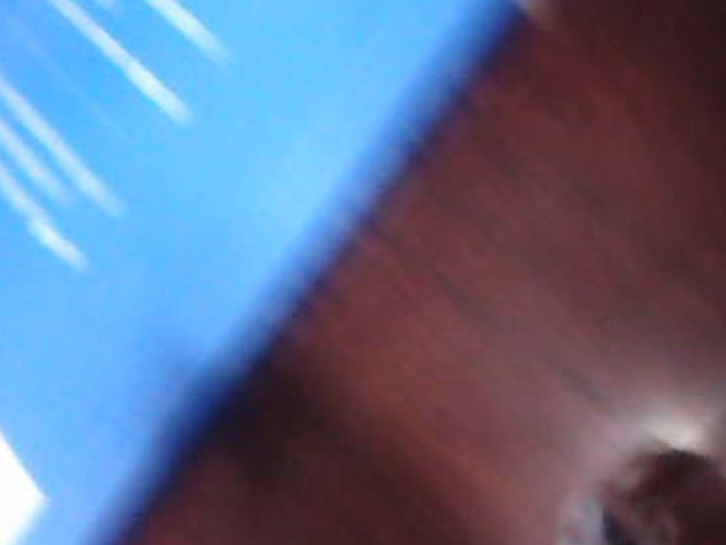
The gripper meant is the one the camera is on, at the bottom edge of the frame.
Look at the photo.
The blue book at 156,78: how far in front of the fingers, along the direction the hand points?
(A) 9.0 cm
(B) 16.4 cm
A

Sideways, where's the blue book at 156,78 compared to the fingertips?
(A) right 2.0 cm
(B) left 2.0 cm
B

